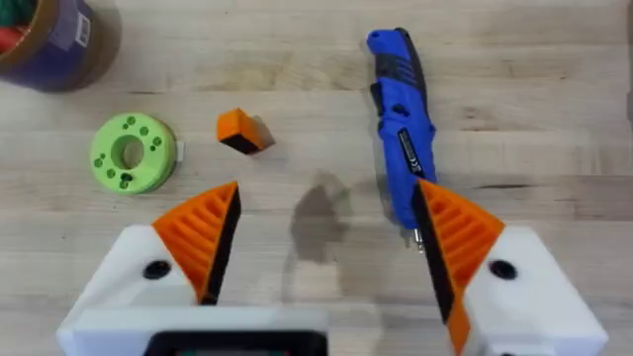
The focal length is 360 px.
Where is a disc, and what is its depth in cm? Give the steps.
Location: (131, 152)
Edges: (102, 184), (163, 124)
Apparent size = √((163 − 102)² + (184 − 124)²) = 86 px
Actual size ≈ 9.1 cm
Depth = focal length × actual size / apparent size = 360 × 9.1 / 86 = 38.1 cm
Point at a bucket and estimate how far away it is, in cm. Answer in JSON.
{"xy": [53, 41], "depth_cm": 34.7}
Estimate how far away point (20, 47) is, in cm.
32.3
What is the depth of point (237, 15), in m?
0.415
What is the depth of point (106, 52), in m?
0.422
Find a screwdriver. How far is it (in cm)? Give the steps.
Location: (401, 119)
Edges: (379, 139), (435, 129)
Apparent size = √((435 − 379)² + (139 − 129)²) = 57 px
Actual size ≈ 5.5 cm
Depth = focal length × actual size / apparent size = 360 × 5.5 / 57 = 34.7 cm
